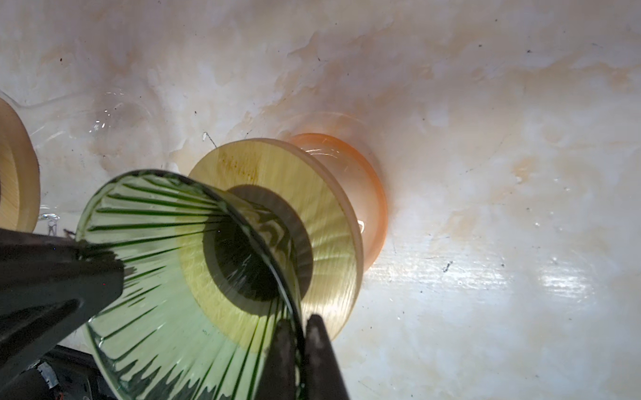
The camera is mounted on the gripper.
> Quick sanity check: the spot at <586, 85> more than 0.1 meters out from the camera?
yes
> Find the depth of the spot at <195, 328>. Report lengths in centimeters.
14.7 centimeters
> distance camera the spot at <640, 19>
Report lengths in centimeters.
15.8 centimeters
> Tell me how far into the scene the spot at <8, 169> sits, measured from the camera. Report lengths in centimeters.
18.1 centimeters
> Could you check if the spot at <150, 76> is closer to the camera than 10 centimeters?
no
